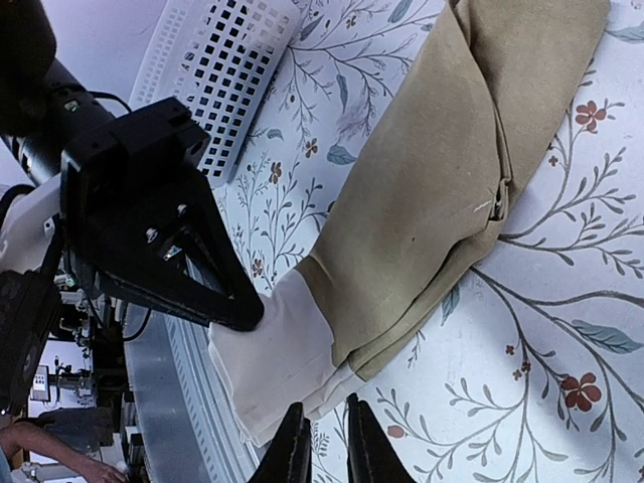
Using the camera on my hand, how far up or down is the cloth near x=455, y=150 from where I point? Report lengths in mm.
Nudge it 63 mm up.

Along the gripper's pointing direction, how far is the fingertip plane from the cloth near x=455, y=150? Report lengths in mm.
80 mm more.

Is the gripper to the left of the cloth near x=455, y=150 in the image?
Yes

